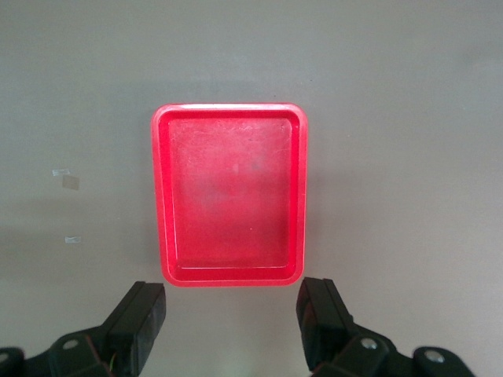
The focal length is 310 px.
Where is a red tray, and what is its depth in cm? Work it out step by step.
Pixel: (229, 161)
Edge pixels: (229, 104), (229, 285)
Apparent span = 285 - 104 = 181 px
Physical span ~ 32.8 cm
Distance = focal length * physical span / apparent span = 310 * 32.8 / 181 = 56.2 cm
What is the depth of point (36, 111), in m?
0.531
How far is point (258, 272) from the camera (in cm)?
58.5
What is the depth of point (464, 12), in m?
0.504
